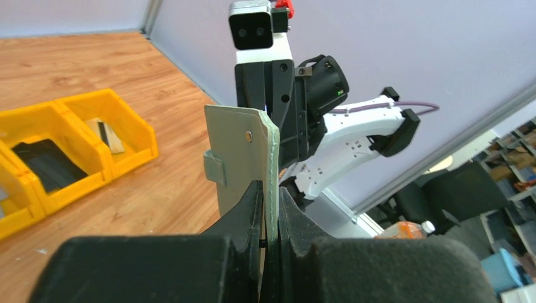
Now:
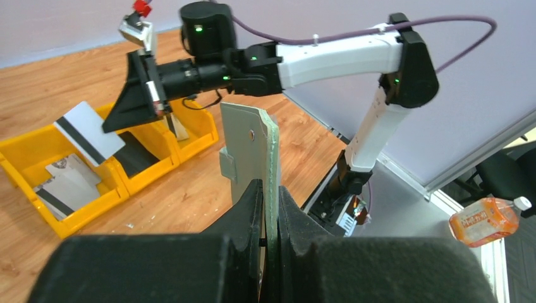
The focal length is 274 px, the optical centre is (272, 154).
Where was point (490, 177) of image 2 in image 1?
[402, 201]
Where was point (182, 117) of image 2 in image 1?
[118, 128]
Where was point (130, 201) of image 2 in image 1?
[46, 222]
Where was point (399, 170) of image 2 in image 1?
[331, 194]
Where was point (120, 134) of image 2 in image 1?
[38, 142]
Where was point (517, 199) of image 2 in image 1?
[424, 223]
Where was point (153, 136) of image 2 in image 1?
[82, 147]
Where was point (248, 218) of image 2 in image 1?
on the gripper
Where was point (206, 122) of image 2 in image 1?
[145, 136]
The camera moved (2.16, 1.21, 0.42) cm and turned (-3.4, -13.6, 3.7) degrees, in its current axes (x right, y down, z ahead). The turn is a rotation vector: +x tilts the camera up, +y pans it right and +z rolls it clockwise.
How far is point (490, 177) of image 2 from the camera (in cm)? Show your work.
In image 1: (402, 201)
Lens distortion: small
Without the rotation = (402, 201) rotated by (3.4, 13.6, -3.7) degrees = (495, 179)
Shift in x = 495 − 490 = 5 px, too small to triangulate
Depth by eye ≈ 199.5 cm
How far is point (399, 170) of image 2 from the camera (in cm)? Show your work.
In image 1: (331, 194)
Lens distortion: small
Without the rotation = (331, 194) rotated by (3.4, 13.6, -3.7) degrees = (406, 174)
Shift in x = 406 − 399 = 7 px, too small to triangulate
Depth by eye ≈ 90.5 cm
